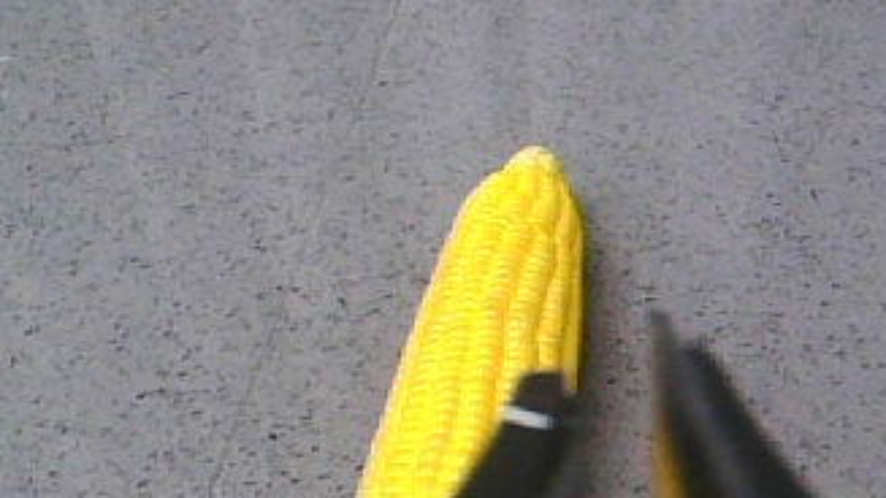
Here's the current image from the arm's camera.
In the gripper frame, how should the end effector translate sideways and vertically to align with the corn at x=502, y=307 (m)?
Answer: Move the gripper 0.031 meters to the left and 0.110 meters down.
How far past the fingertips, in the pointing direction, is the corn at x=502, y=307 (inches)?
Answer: Something like 8.8 inches.
